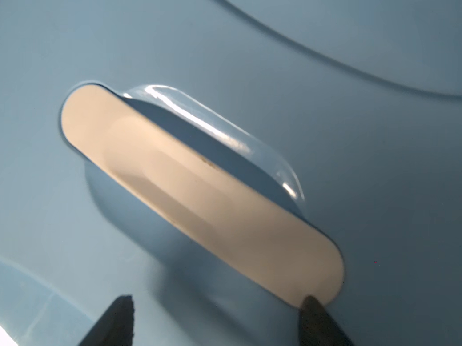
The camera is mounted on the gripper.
the white handle width, estimated: 2.5 cm
the white handle distance from lens: 9.9 cm
the white handle major axis length: 11.5 cm
